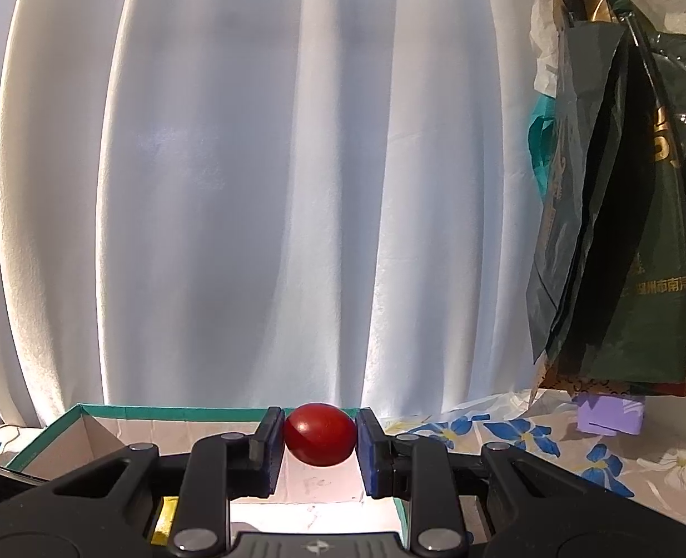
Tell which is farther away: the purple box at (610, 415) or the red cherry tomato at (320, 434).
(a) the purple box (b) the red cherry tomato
(a) the purple box
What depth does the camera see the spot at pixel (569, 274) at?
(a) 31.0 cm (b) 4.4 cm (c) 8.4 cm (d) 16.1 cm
(a) 31.0 cm
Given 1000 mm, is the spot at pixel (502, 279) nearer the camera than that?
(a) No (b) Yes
(b) Yes
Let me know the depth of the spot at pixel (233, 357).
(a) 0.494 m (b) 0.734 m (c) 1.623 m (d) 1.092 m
(a) 0.494 m
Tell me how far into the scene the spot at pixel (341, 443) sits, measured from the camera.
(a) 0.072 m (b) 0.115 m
(b) 0.115 m
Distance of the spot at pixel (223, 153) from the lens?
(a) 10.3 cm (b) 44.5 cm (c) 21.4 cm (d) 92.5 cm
(b) 44.5 cm
